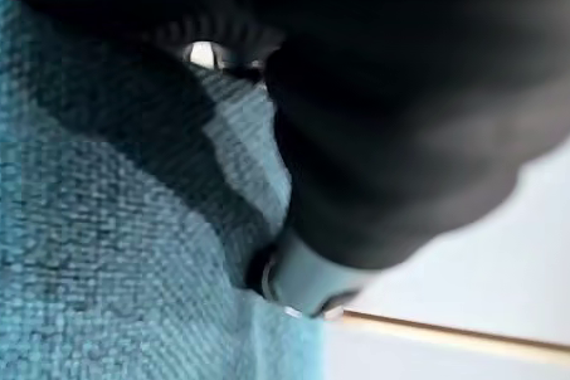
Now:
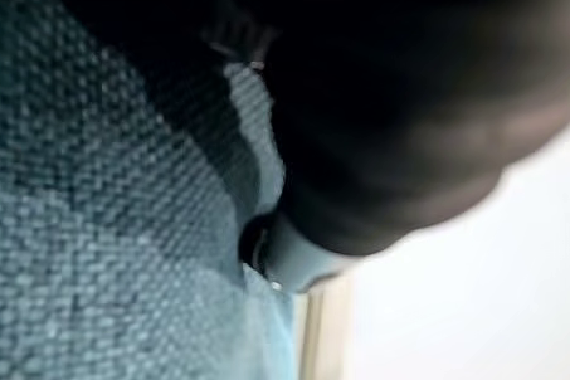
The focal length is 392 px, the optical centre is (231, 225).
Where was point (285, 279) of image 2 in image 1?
on the gripper
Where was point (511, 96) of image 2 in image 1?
on the gripper
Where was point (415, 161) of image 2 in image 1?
on the gripper
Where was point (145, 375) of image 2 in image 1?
out of view
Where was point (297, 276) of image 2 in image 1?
on the gripper
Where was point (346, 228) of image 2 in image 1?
on the gripper
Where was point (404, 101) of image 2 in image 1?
on the gripper
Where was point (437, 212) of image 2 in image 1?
on the gripper
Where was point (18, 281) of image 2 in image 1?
out of view
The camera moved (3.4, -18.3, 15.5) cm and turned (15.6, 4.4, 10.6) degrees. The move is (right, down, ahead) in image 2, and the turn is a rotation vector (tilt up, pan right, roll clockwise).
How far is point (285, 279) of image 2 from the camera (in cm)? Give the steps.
Same point in image 1: it moves with the camera, so can't triangulate
Depth ~ 10.4 cm
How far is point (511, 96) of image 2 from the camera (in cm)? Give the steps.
Same point in image 1: it moves with the camera, so can't triangulate
Depth ~ 5.2 cm
